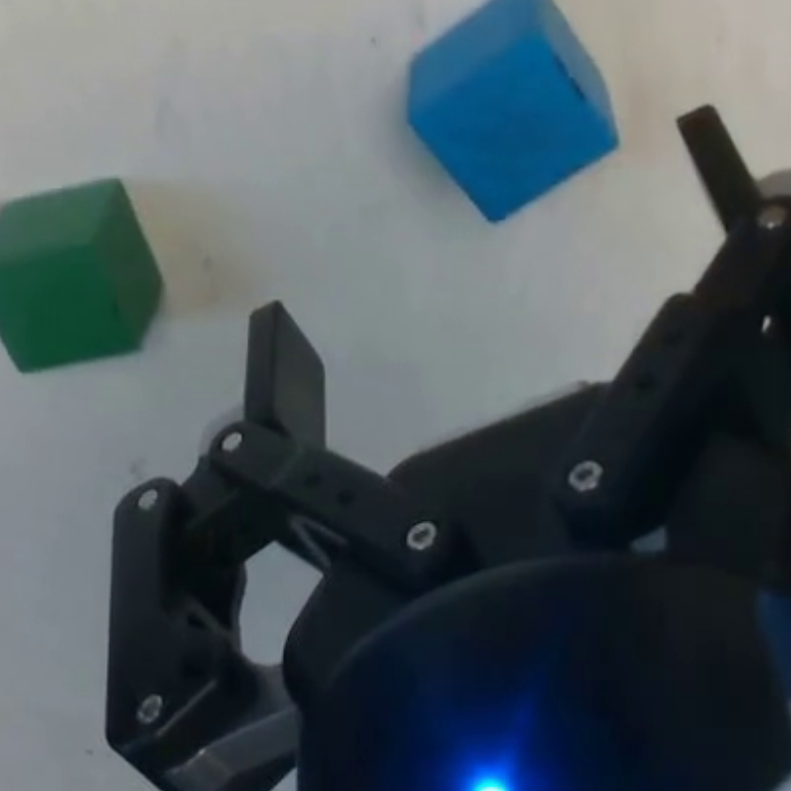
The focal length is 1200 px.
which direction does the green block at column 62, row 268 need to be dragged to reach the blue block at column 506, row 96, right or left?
right

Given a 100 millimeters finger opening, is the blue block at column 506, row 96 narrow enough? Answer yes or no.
Yes.

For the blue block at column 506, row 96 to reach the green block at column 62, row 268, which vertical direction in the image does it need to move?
down

